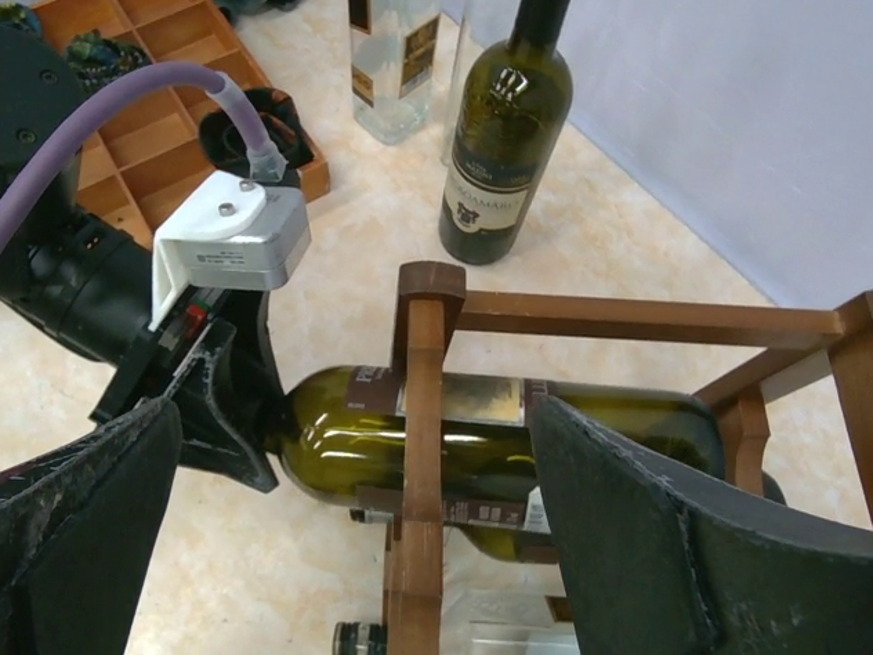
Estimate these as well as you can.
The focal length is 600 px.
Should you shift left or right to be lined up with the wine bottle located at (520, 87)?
Right, no doubt.
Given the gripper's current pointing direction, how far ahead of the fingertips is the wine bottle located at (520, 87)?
29.0 centimeters along the approach axis.
